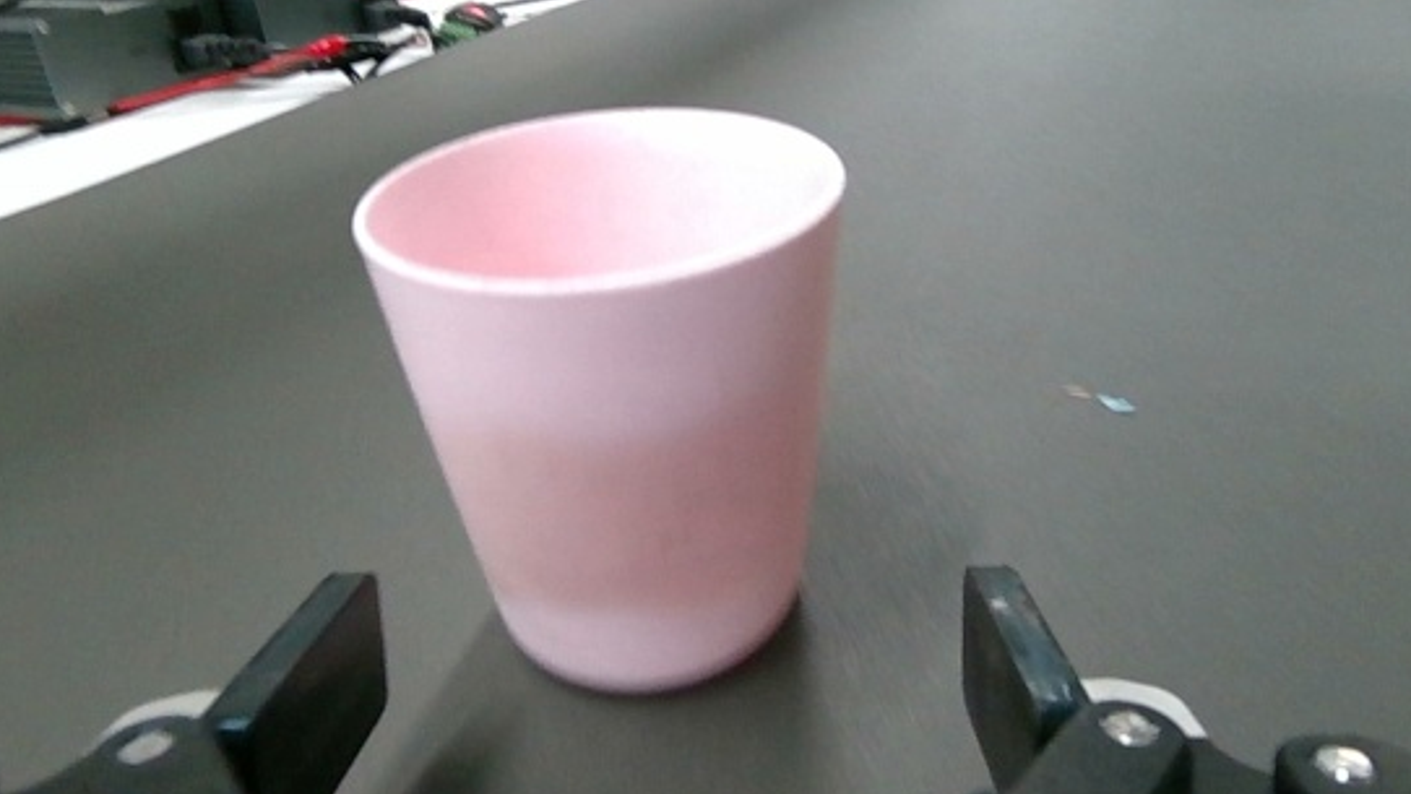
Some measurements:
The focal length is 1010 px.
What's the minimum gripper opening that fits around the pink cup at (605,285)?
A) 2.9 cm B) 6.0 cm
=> B) 6.0 cm
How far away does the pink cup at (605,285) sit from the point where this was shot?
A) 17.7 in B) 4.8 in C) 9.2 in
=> B) 4.8 in
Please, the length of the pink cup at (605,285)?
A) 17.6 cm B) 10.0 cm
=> B) 10.0 cm
